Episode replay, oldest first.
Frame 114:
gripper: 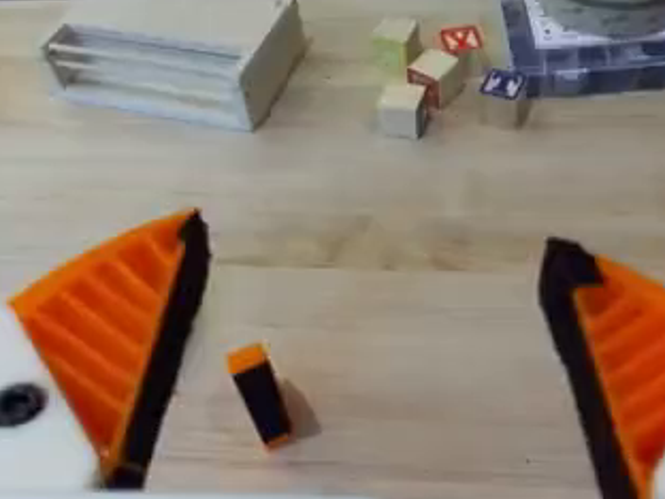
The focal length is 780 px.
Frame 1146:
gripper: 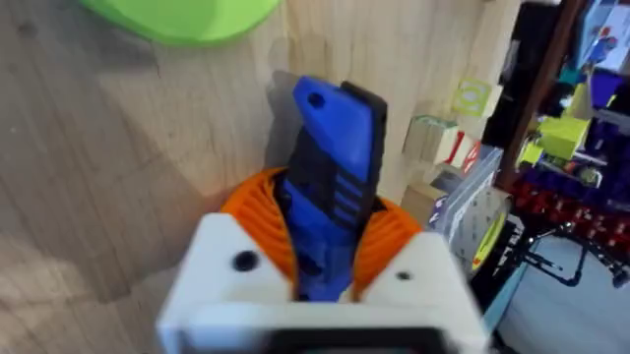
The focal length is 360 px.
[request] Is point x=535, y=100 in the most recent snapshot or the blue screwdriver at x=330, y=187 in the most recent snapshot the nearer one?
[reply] The blue screwdriver at x=330, y=187 in the most recent snapshot
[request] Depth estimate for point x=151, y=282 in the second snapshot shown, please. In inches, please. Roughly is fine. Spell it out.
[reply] Six inches
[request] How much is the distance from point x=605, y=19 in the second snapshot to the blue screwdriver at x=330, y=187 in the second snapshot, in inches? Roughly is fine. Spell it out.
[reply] Fifty-five inches
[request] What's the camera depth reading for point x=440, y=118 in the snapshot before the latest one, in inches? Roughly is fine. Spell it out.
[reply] Twenty-three inches
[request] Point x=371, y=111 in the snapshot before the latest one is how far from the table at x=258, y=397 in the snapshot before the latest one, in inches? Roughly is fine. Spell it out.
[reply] Eleven inches
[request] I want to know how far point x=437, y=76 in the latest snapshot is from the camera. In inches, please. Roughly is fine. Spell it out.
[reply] Eleven inches
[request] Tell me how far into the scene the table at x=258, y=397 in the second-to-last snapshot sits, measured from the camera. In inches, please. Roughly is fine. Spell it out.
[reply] Sixteen inches
